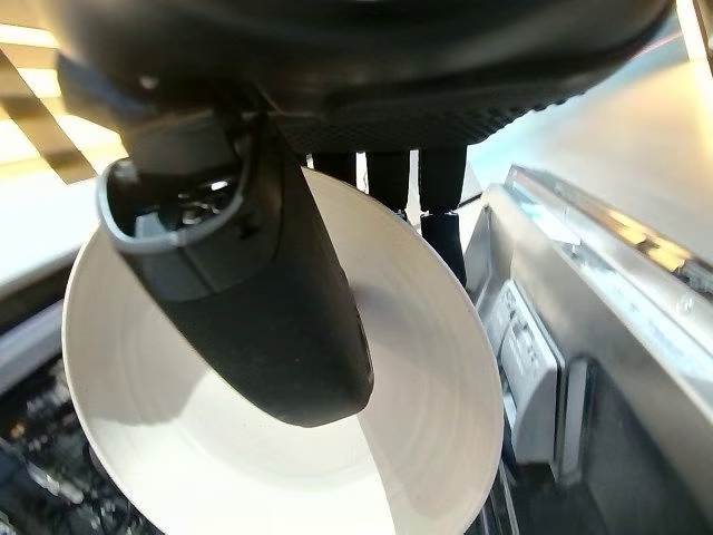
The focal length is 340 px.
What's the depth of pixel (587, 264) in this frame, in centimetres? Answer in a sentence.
Pixel (587, 264) has a depth from the camera of 24.2 centimetres.
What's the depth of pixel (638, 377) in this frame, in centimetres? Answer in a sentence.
Pixel (638, 377) has a depth from the camera of 17.6 centimetres.
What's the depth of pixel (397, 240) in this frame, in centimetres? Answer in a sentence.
Pixel (397, 240) has a depth from the camera of 10.0 centimetres.
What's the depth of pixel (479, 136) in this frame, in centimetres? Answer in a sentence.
Pixel (479, 136) has a depth from the camera of 7.9 centimetres.
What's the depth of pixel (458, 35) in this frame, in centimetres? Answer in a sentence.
Pixel (458, 35) has a depth from the camera of 4.3 centimetres.
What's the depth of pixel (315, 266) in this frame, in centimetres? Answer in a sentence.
Pixel (315, 266) has a depth from the camera of 6.5 centimetres.
